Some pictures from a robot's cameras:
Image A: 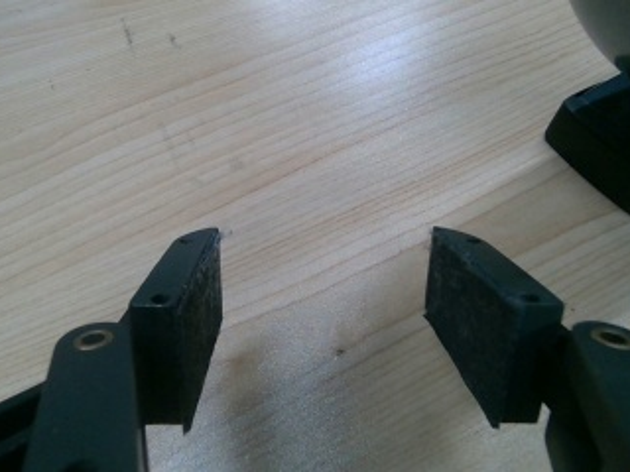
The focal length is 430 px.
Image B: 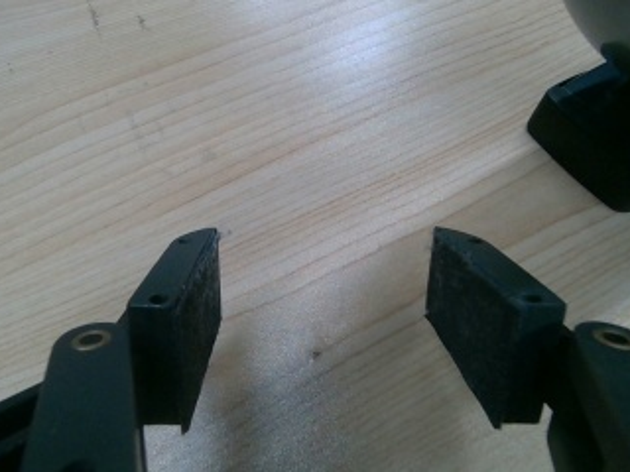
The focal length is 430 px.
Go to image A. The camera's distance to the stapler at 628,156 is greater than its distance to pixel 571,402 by 7.0 centimeters.
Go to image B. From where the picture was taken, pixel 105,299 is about 12.0 centimeters away.
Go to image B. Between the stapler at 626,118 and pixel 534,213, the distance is 3.9 centimeters.
